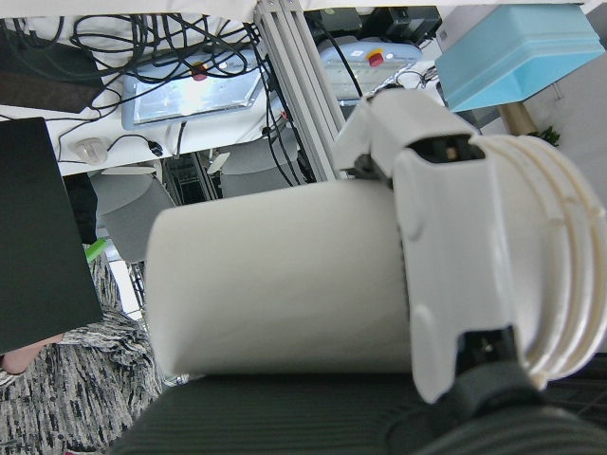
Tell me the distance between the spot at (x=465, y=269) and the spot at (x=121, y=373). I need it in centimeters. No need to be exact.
132
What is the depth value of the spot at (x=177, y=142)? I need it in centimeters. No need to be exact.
114
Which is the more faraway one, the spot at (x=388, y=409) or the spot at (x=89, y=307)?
spot at (x=89, y=307)
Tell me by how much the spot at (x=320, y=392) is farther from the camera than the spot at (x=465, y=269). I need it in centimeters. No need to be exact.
3
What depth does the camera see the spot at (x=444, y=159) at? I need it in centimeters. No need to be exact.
9
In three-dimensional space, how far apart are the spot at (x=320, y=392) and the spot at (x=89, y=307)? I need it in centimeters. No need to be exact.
52
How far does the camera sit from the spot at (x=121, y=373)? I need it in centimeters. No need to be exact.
122
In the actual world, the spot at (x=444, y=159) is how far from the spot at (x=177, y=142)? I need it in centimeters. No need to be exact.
113
